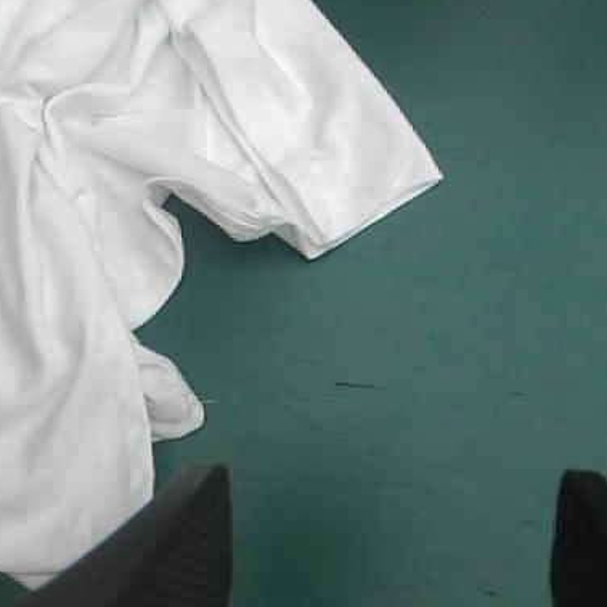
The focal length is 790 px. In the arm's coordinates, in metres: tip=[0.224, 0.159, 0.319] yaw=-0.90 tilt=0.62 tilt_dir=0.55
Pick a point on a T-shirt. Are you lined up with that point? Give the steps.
T-shirt: at (34, 209)
Where the gripper would land if lowered straight down: (338, 522)
Offset right in the image ≈ -0.130 m
Offset up in the image ≈ 0.122 m
Image right, in the arm's axes = (cos(yaw), sin(yaw)) = (cos(-0.90), sin(-0.90)) = (0.622, -0.783)
Image up, in the arm's axes = (-sin(yaw), cos(yaw)) = (0.783, 0.622)
Move = offset right * image right + offset up * image up = -0.130 * (0.622, -0.783) + 0.122 * (0.783, 0.622) = (0.015, 0.178) m
New position = tip + move = (0.224, 0.159) + (0.015, 0.178) = (0.239, 0.337) m
Length of the move = sqrt(0.015^2 + 0.178^2) = 0.179 m
Lined up (within 0.02 m)? 0.179 >= 0.02, so no
